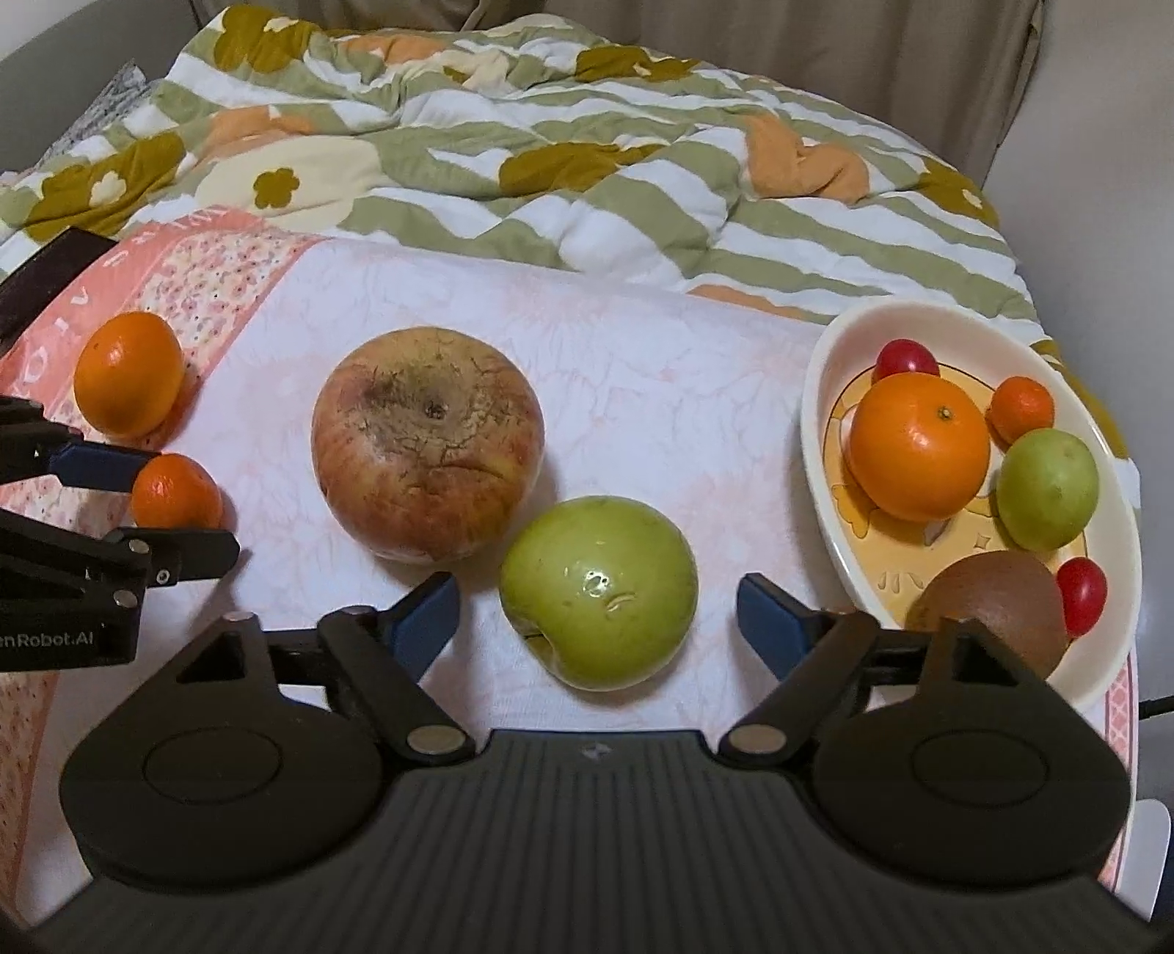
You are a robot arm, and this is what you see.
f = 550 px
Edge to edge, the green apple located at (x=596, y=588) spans 5 cm.
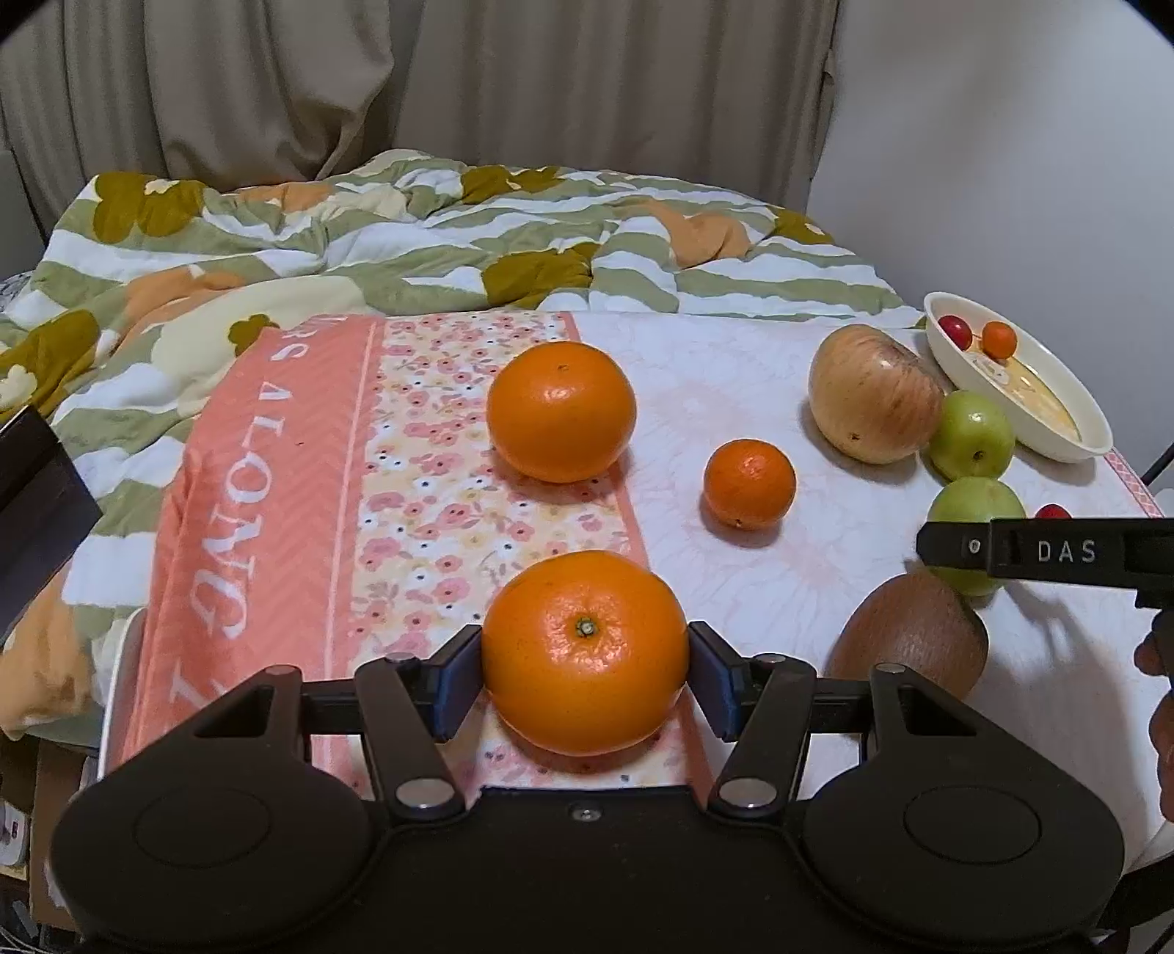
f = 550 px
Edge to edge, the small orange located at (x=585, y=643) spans 5 cm.
